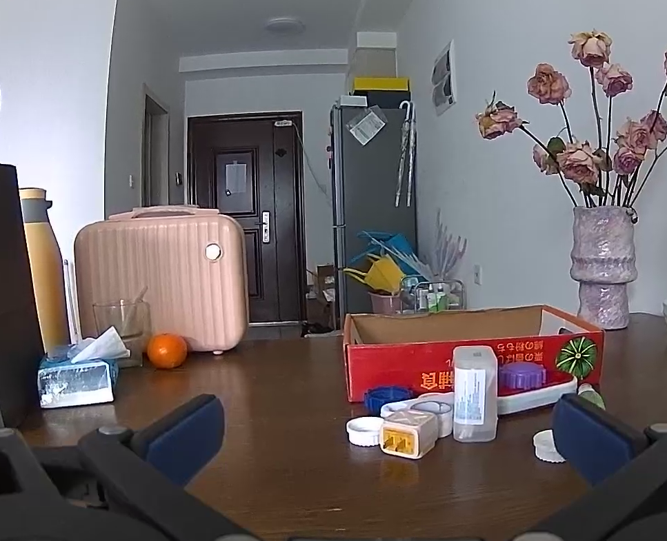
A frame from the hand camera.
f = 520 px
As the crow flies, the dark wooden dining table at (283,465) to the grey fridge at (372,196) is 306 centimeters.
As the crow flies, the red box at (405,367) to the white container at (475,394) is 14 centimeters.
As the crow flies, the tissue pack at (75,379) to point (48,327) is 29 centimeters.
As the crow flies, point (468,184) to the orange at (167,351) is 189 centimeters.
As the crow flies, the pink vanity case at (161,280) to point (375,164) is 271 centimeters.
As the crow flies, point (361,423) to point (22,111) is 320 centimeters.
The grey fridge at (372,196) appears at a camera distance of 340 centimeters.
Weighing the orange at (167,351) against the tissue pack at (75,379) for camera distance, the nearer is the tissue pack.
